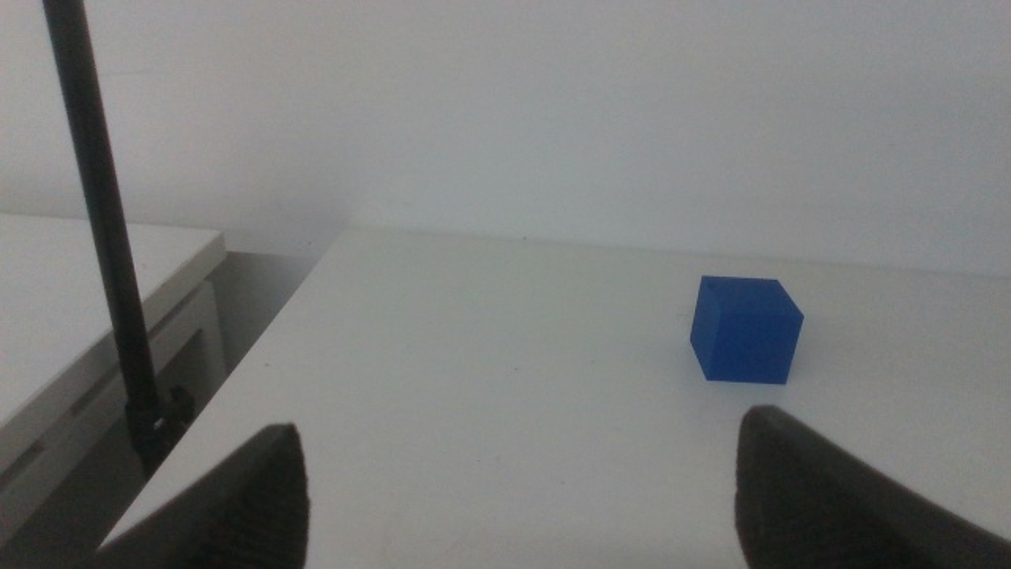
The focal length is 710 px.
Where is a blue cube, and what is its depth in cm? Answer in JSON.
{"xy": [744, 329], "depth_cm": 44.5}
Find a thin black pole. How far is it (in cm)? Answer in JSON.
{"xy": [108, 237], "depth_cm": 44.1}
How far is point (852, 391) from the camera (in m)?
0.46
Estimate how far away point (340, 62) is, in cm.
60.0
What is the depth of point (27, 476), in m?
0.42
